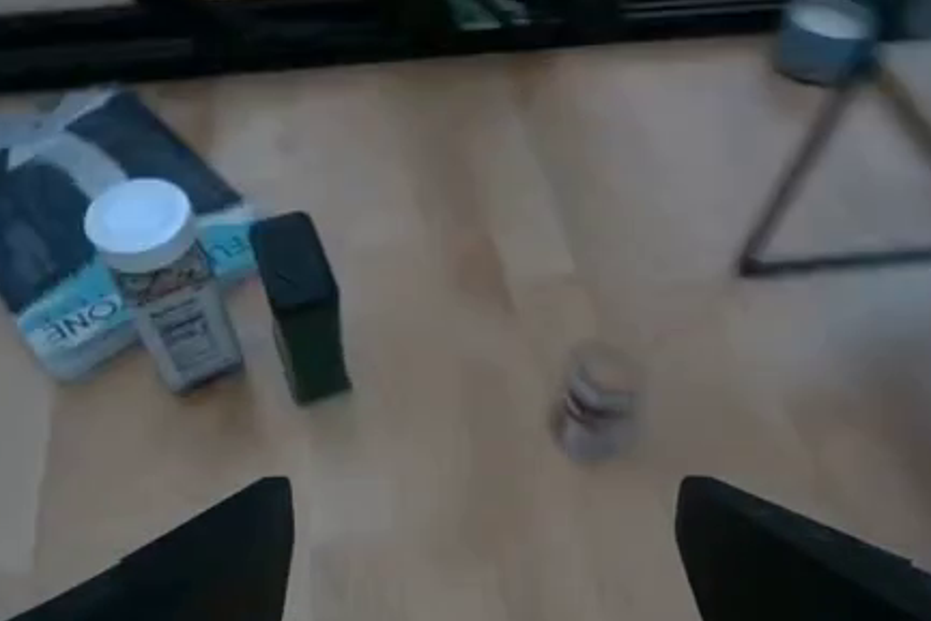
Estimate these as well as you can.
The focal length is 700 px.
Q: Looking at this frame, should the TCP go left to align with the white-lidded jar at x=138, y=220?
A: yes
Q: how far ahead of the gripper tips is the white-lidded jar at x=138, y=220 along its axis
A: 20.6 centimeters
